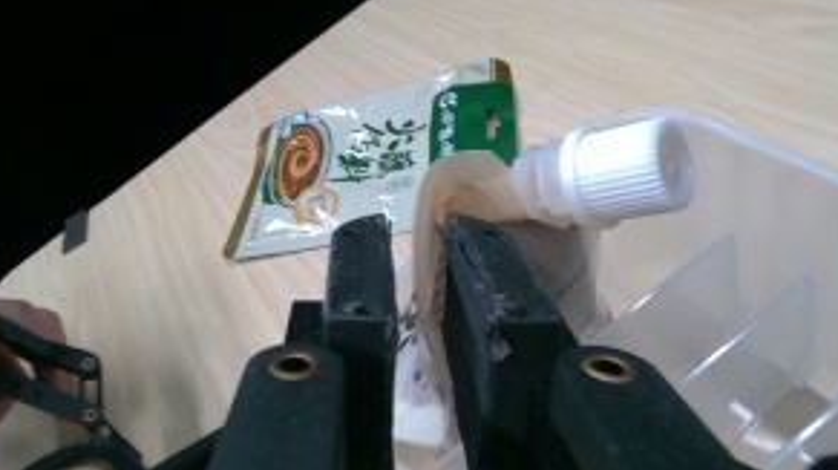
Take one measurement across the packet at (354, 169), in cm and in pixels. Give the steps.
True size: about 18.0 cm
Edge pixels: (244, 200), (516, 126)
Apparent size = sqrt((516 - 244)^2 + (200 - 126)^2) = 282 px
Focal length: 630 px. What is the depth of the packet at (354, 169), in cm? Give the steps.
Depth = focal length * true size / apparent size = 630 * 18.0 / 282 = 40.2 cm
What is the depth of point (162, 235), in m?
0.449
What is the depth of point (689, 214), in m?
0.211
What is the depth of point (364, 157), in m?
0.387
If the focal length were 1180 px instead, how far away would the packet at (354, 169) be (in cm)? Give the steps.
Depth = focal length * true size / apparent size = 1180 * 18.0 / 282 = 75.3 cm
